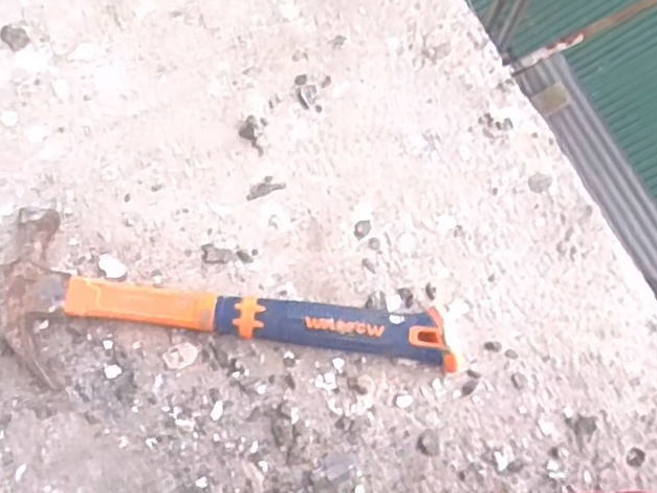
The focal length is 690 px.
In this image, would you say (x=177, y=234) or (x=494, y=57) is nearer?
(x=177, y=234)

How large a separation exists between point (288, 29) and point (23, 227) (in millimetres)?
256

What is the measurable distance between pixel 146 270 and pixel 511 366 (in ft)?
0.907

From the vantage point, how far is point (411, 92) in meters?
0.552

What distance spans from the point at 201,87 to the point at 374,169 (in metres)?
0.151

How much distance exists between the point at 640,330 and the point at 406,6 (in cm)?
31.1

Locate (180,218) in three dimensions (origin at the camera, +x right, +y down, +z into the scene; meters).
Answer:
(-0.111, -0.021, 0.513)

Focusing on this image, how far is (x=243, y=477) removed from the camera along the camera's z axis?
1.565ft

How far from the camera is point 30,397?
479 mm

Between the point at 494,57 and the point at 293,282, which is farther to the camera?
the point at 494,57

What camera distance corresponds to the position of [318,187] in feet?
1.732

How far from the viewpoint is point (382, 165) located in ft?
1.758

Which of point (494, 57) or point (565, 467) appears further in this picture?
point (494, 57)

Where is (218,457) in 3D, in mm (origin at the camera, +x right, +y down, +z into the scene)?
(-77, 148, 479)

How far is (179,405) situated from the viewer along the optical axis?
19.05 inches

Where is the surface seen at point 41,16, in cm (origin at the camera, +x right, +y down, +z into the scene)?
(-23.0, -18.5, 53.9)

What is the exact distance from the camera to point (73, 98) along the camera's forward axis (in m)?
0.529

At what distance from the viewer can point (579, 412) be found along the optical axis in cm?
50.3

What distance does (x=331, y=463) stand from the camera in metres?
0.478

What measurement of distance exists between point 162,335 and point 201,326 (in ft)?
0.112

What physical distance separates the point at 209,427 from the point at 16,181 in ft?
0.776
